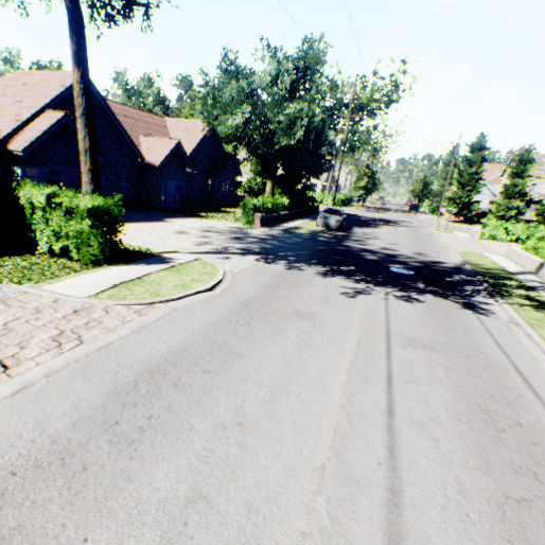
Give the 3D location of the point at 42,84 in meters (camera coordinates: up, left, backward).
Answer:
(10.58, 12.96, -18.78)

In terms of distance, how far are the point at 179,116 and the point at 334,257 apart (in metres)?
33.2

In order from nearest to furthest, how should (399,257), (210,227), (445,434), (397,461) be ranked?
(397,461) < (445,434) < (399,257) < (210,227)

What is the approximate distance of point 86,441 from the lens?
4.02 m

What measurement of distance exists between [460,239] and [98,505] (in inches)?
1346

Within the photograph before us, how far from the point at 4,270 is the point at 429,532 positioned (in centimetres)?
1108

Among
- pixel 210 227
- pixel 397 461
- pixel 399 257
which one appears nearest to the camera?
pixel 397 461

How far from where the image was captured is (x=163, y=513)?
3324mm

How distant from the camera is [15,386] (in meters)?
4.76

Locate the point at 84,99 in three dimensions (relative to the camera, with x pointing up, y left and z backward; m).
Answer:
(5.36, 5.85, -10.39)

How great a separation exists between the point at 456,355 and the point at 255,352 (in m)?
4.73

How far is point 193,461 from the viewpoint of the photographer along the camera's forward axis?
3992 mm

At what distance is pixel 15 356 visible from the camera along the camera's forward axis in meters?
5.44

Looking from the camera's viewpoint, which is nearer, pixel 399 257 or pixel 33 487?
pixel 33 487

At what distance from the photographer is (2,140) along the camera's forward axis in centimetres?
1546

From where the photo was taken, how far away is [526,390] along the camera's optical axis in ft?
22.5

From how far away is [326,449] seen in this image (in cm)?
454

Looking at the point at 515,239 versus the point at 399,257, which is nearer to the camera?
the point at 399,257

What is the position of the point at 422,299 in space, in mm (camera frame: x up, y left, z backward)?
(-952, -5129, -11964)

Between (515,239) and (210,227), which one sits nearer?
(210,227)

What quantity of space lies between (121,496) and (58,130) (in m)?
19.5

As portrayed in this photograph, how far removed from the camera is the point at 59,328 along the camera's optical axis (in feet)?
21.5

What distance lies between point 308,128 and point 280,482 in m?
27.1
